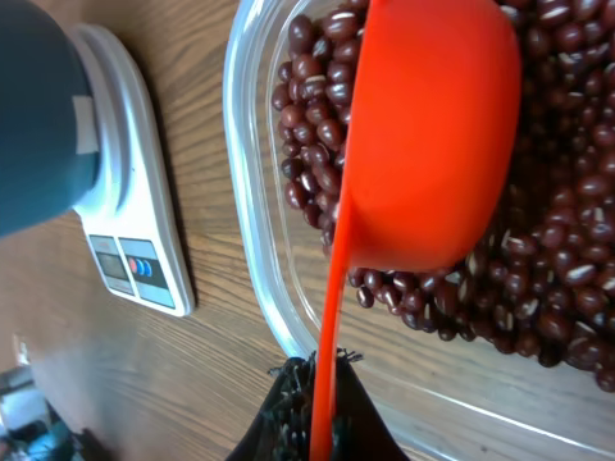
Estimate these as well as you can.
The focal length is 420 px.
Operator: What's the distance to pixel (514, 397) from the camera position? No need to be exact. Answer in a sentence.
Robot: The estimated depth of pixel (514, 397) from the camera is 15 cm.
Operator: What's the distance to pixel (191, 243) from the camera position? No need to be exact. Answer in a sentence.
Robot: The estimated depth of pixel (191, 243) from the camera is 30 cm.
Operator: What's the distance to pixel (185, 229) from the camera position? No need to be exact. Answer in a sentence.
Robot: The estimated depth of pixel (185, 229) from the camera is 30 cm.
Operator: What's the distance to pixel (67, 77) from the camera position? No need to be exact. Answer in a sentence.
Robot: The estimated depth of pixel (67, 77) from the camera is 25 cm.
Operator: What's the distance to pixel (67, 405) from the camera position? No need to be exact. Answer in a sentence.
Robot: The estimated depth of pixel (67, 405) from the camera is 78 cm.
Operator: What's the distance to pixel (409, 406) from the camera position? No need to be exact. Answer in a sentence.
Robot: The estimated depth of pixel (409, 406) from the camera is 19 cm.
